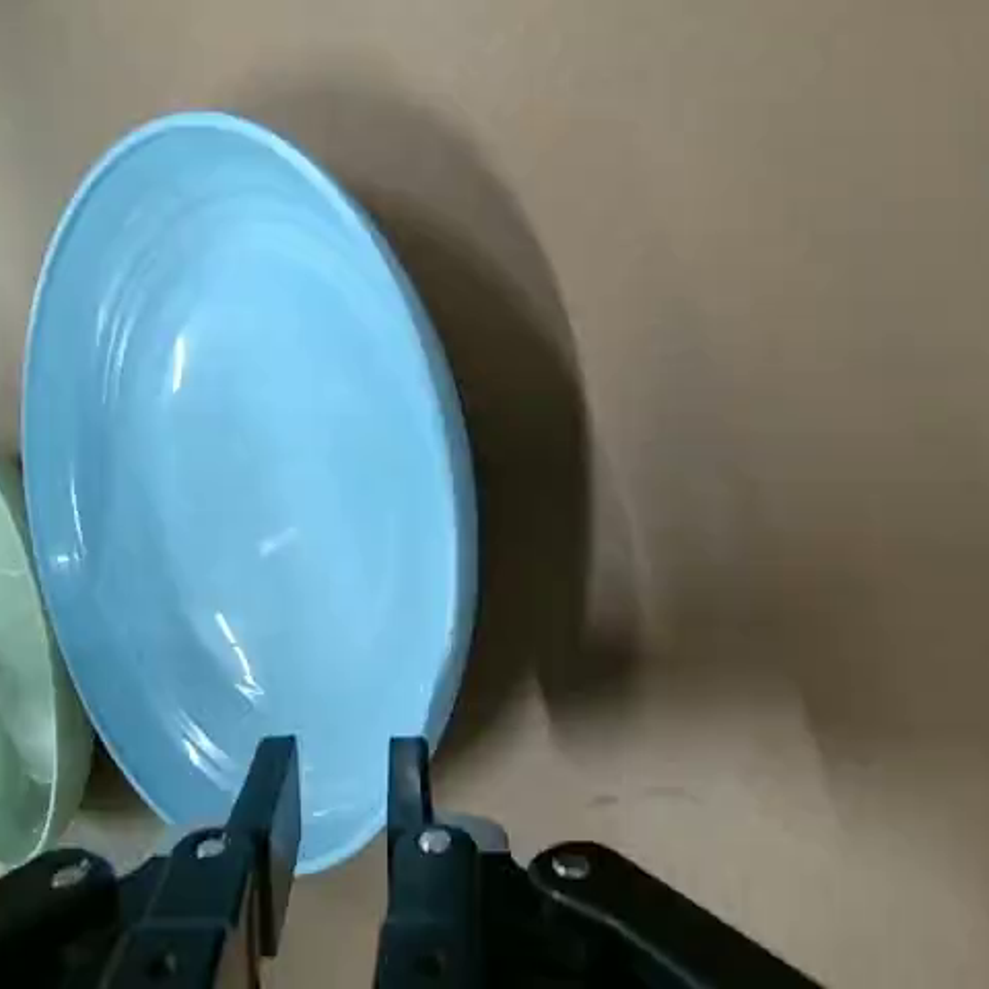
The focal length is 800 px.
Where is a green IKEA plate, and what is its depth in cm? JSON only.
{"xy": [9, 740], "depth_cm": 37.3}
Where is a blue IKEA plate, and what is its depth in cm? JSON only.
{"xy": [248, 454], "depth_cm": 22.3}
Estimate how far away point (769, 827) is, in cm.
14.0
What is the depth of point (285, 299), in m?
0.201
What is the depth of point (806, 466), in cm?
12.8
